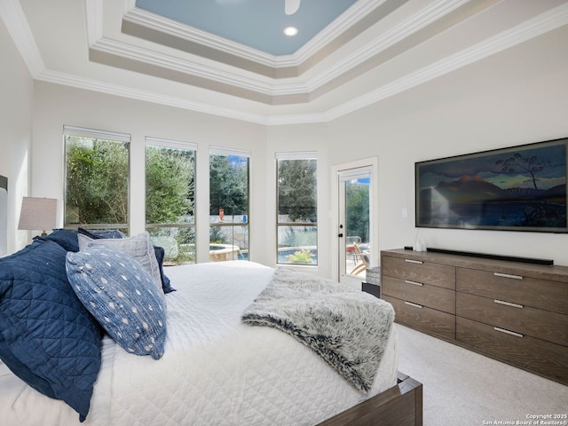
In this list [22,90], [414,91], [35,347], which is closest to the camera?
[35,347]

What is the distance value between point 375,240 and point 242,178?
228 centimetres

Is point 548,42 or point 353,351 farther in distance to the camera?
point 548,42

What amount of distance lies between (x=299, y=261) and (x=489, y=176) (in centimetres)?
298

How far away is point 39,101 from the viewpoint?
3.41 m

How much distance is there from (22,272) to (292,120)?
14.7 ft

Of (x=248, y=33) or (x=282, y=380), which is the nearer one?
(x=282, y=380)

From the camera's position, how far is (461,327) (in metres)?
2.65

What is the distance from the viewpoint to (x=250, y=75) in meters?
3.98

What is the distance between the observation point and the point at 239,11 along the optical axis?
302cm

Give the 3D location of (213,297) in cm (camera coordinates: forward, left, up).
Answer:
(178, 41, -49)

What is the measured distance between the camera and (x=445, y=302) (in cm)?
278

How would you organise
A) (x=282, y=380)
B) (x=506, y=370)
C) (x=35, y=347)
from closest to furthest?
(x=35, y=347)
(x=282, y=380)
(x=506, y=370)

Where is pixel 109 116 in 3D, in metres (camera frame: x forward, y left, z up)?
(3.82, 2.17, 1.20)

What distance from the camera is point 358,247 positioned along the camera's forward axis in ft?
14.5

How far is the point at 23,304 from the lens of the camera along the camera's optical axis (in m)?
0.89

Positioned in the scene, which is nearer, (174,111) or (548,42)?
(548,42)

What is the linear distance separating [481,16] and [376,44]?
0.95 metres

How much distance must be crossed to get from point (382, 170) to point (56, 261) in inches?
141

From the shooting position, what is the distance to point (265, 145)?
5.11 m

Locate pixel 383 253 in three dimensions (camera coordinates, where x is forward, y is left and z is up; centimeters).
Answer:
(336, -109, -44)

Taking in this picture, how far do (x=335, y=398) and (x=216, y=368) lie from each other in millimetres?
560

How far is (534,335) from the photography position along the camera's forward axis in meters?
2.21
